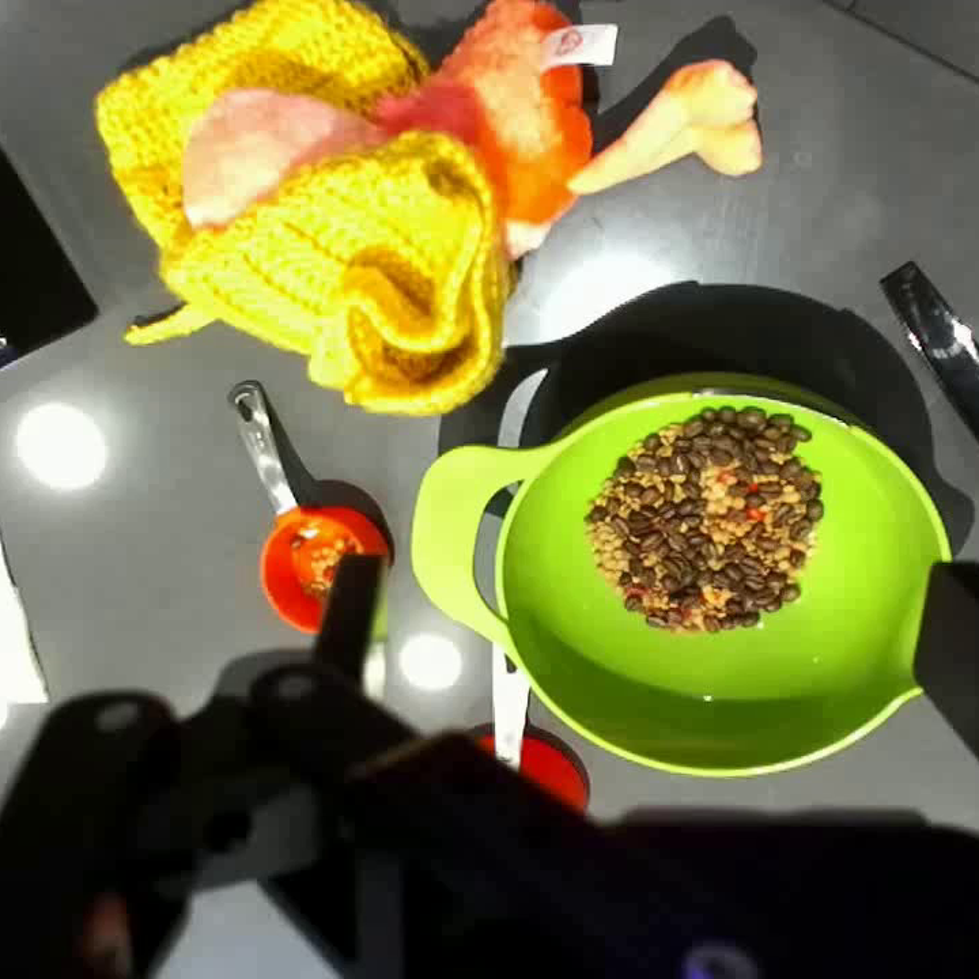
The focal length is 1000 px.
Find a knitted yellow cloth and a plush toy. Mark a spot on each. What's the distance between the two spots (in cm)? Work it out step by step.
Knitted yellow cloth: pixel (356, 269), depth ~ 38.8 cm
Plush toy: pixel (344, 181), depth ~ 36.5 cm
Offset in the image plane ~ 2.7 cm
Depth offset = 38.8 - 36.5 = 2.3 cm
Straight-line distance = sqrt(offset in the image plane**2 + depth offset**2) = sqrt(2.7**2 + 2.3**2) = 3.5 cm
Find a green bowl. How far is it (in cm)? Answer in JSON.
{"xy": [737, 702], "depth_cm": 49.8}
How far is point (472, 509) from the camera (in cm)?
42.9
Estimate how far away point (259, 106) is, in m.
0.39
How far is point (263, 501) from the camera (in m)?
0.54
